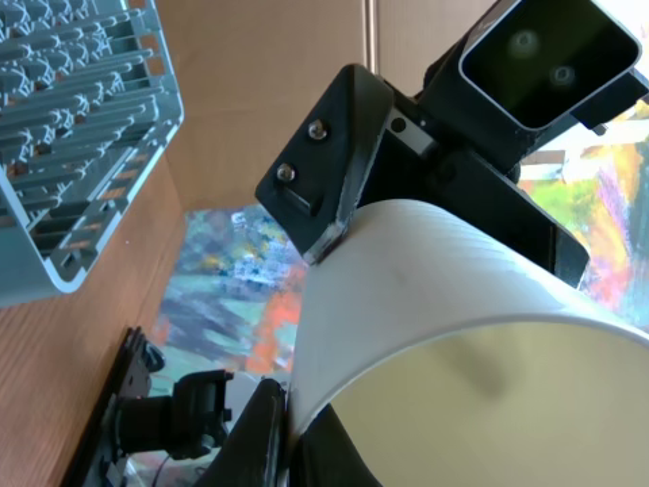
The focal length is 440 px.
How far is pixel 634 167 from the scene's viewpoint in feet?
3.38

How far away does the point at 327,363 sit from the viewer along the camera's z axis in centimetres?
7.2

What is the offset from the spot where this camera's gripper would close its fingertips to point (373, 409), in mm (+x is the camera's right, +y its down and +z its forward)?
(21, 7, 15)

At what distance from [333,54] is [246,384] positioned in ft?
2.00

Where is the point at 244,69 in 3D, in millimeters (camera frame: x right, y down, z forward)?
(-151, -324, 809)

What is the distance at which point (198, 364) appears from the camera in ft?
3.84

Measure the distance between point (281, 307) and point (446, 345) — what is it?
100.9 cm

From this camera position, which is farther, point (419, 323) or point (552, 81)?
point (552, 81)

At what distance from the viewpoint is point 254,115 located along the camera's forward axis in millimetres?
858

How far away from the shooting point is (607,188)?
105.3 cm

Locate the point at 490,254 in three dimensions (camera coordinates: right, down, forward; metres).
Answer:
(0.031, 0.002, 0.084)

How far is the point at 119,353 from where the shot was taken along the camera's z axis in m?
0.58

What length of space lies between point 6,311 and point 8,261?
0.425 feet

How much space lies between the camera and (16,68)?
1.357 feet

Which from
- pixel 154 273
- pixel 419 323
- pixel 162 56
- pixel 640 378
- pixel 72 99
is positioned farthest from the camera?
pixel 154 273

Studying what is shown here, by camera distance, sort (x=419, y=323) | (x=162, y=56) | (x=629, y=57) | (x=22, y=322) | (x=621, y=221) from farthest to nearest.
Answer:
1. (x=621, y=221)
2. (x=162, y=56)
3. (x=22, y=322)
4. (x=629, y=57)
5. (x=419, y=323)

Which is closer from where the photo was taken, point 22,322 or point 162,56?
point 22,322

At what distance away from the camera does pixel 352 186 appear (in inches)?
4.94

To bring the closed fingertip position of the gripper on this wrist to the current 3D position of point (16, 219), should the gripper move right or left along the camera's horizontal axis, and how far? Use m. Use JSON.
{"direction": "left", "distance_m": 0.196}

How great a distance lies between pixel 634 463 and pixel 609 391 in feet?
0.06

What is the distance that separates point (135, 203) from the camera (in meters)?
0.71

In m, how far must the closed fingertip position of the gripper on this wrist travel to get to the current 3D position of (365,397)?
0.02

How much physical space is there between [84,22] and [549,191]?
0.98m

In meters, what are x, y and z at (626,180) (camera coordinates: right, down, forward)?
(0.683, -0.143, 1.045)

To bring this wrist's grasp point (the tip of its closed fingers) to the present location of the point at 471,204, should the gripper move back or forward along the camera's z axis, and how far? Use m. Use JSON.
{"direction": "forward", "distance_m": 0.092}

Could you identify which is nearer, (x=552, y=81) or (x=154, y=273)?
(x=552, y=81)

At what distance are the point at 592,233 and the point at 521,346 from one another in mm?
1159
